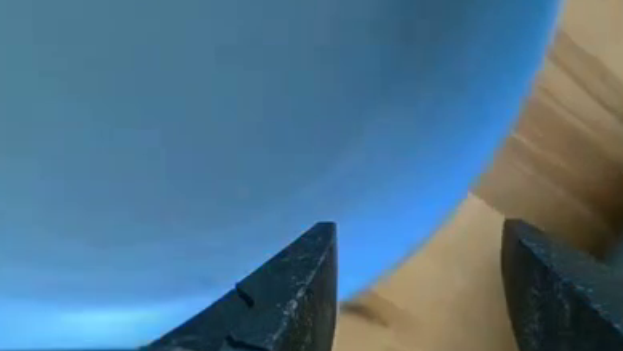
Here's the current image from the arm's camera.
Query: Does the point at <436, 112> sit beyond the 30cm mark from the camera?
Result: no
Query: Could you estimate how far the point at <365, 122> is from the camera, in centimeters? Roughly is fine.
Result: 14cm
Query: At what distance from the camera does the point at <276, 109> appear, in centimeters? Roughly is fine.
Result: 14cm
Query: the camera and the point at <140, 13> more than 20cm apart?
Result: no
